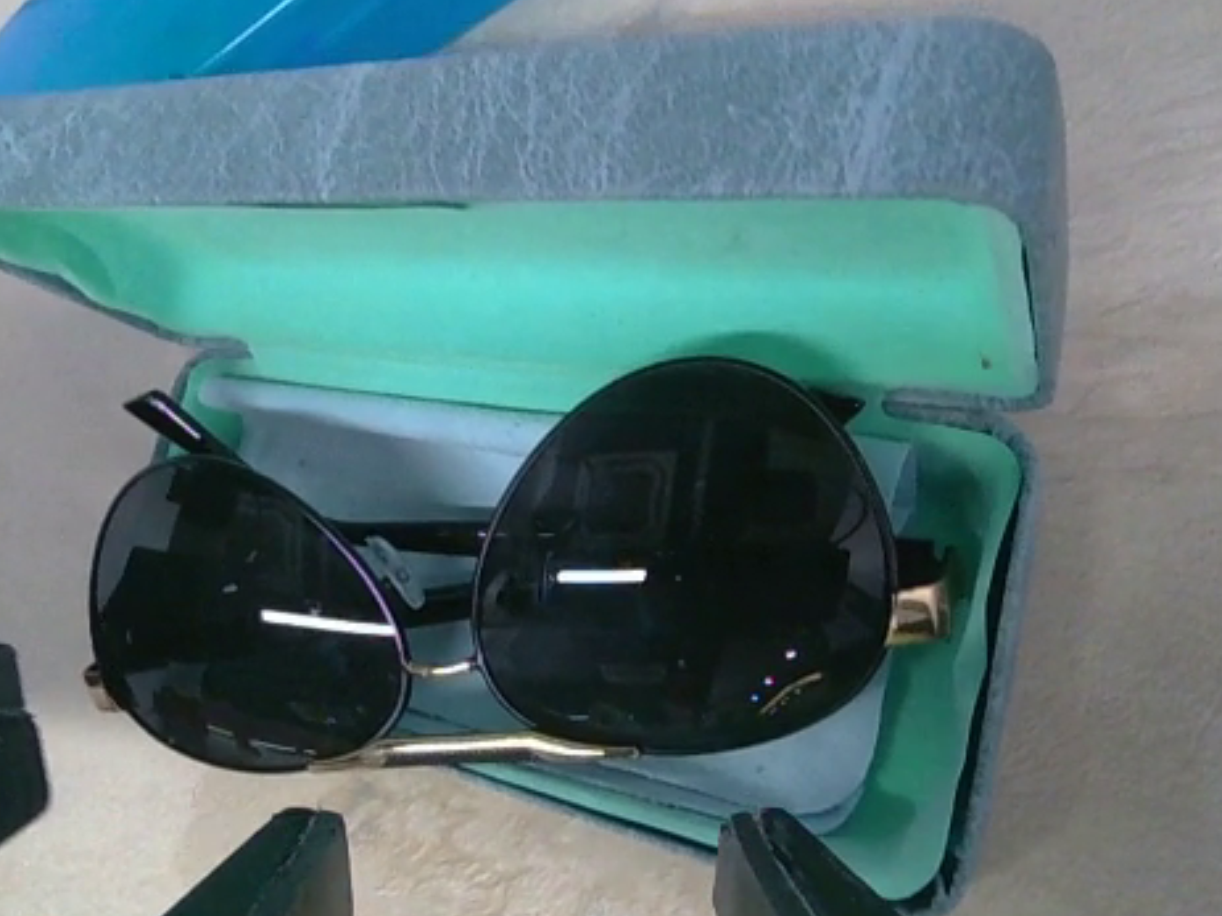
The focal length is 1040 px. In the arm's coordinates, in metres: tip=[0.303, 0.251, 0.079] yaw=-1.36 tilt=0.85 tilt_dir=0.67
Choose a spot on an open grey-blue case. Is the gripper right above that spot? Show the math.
Open grey-blue case: pixel (476, 122)
Spot straight below the gripper: (713, 855)
Offset right in the picture ≈ 0.001 m
Offset up in the picture ≈ 0.069 m
Picture right, in the arm's axes = (cos(yaw), sin(yaw)) = (cos(-1.36), sin(-1.36)) = (0.209, -0.978)
Picture up, in the arm's axes = (-sin(yaw), cos(yaw)) = (0.978, 0.209)
Move = offset right × picture right + offset up × picture up = 0.001 × (0.209, -0.978) + 0.069 × (0.978, 0.209) = (0.068, 0.013) m
New position = tip + move = (0.303, 0.251) + (0.068, 0.013) = (0.371, 0.264) m
Distance to move = √(0.068² + 0.013²) = 0.069 m
Lined up (within 0.02 m)? 0.069 ≥ 0.02, so no
